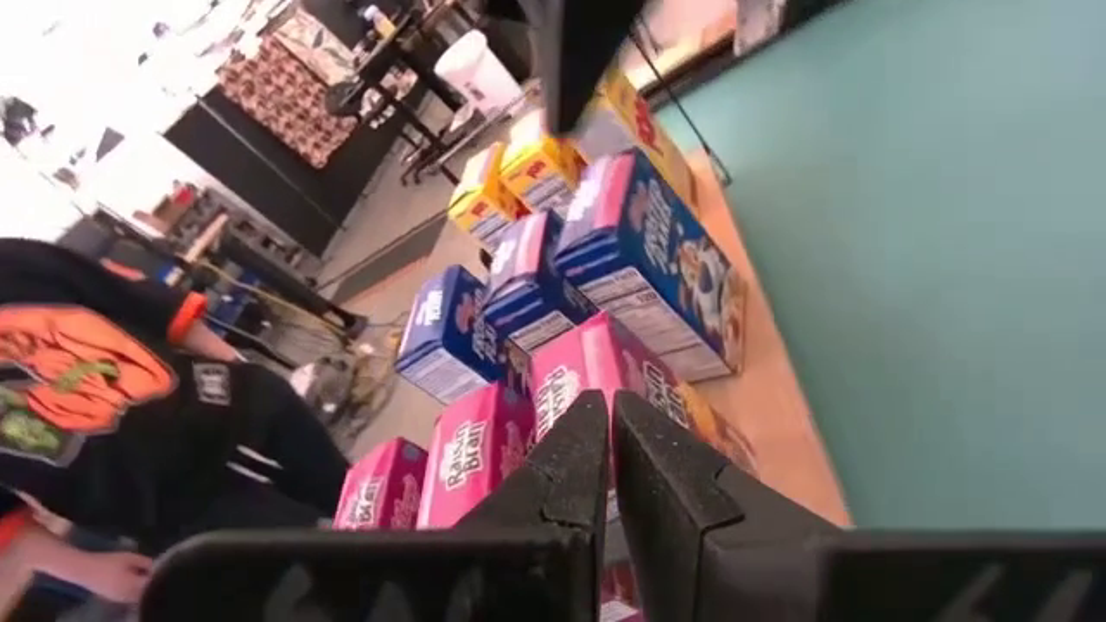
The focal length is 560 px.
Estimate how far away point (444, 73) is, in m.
4.037
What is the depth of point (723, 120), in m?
0.570
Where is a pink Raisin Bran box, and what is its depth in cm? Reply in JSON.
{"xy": [382, 489], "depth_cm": 26.1}
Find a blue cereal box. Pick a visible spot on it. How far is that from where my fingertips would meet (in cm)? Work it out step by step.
Where the fingertips would meet: at (609, 415), depth ≈ 11.0 cm
Blue cereal box: at (643, 261), depth ≈ 26.7 cm
Ahead = object depth - fingertip depth = 26.7 - 11.0 = 15.7 cm
Right of the fingertips ≈ 3.1 cm
Down from the fingertips ≈ -4.5 cm
Distance = sqrt(ahead^2 + right^2 + down^2) = sqrt(15.7^2 + 3.1^2 + (-4.5)^2) = 16.6 cm
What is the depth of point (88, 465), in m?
0.927
